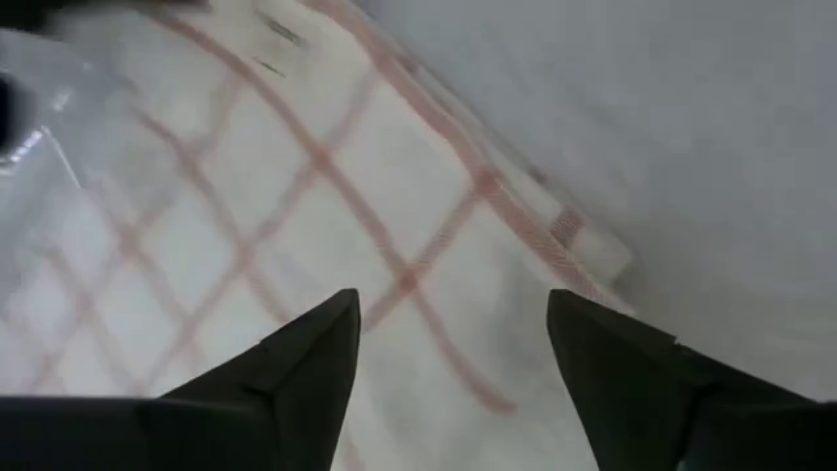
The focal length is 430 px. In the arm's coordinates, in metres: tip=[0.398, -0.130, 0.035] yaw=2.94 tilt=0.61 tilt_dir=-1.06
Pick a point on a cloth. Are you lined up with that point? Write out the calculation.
Cloth: at (432, 249)
Going straight down, the gripper lands at: (496, 307)
Gap right in the picture: about -0.021 m
Gap up in the picture: about 0.020 m
Picture right, in the arm's axes = (cos(yaw), sin(yaw)) = (cos(2.94), sin(2.94)) = (-0.980, 0.200)
Picture up, in the arm's axes = (-sin(yaw), cos(yaw)) = (-0.200, -0.980)
Move = gap right * picture right + gap up * picture up = -0.021 * (-0.980, 0.200) + 0.020 * (-0.200, -0.980) = (0.017, -0.024) m
Target = tip + move = (0.398, -0.130) + (0.017, -0.024) = (0.415, -0.154) m
Length of the move = sqrt(0.017^2 + (-0.024)^2) = 0.029 m
Lined up (within 0.02 m)? 0.029 >= 0.02, so no
